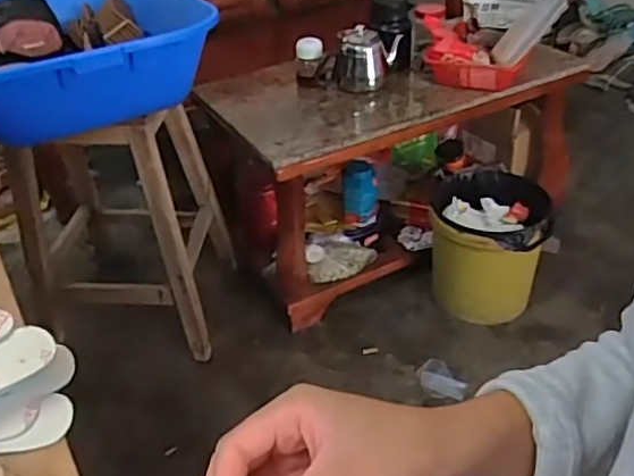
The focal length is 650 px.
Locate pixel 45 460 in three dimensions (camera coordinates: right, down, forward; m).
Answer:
(-0.199, 0.164, 0.476)

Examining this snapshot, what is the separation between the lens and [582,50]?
234.5 cm

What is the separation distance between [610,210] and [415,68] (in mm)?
802

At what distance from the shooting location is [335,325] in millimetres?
1494

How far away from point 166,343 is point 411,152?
2.632ft

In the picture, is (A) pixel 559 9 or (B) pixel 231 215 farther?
(B) pixel 231 215

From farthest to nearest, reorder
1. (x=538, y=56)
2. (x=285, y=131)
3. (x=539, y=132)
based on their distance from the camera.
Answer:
(x=539, y=132), (x=538, y=56), (x=285, y=131)

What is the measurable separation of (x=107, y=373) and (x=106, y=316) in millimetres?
127

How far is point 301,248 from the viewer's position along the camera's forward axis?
4.714ft

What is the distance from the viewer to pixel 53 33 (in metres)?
1.25

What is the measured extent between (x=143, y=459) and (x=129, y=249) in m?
0.62

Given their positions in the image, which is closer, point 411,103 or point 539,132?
point 411,103

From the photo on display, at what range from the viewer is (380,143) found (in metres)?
1.33

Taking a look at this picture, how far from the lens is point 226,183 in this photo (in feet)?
4.91

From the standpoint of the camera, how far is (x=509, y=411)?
35.4cm

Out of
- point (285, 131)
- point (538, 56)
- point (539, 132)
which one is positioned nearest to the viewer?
point (285, 131)

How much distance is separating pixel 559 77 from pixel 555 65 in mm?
37

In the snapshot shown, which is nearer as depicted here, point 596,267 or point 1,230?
point 596,267

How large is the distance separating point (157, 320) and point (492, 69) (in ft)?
2.96

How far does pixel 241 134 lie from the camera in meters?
1.35

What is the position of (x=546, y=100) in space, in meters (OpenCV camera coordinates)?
(0.576, -0.345, 1.627)

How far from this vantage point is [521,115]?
1655mm

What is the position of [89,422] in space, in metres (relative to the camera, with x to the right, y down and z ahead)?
(-0.425, 0.342, 1.205)
